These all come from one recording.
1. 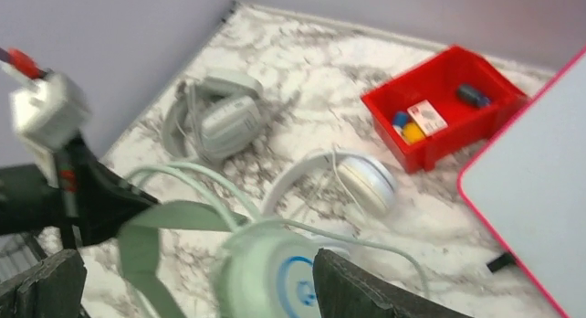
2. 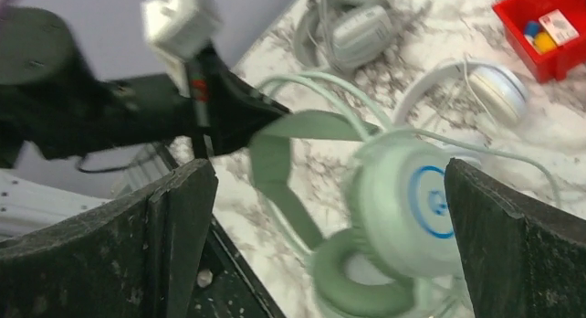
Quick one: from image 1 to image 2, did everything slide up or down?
up

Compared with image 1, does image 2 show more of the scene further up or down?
down

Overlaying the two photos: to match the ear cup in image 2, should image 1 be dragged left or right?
right

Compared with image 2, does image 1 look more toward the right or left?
right

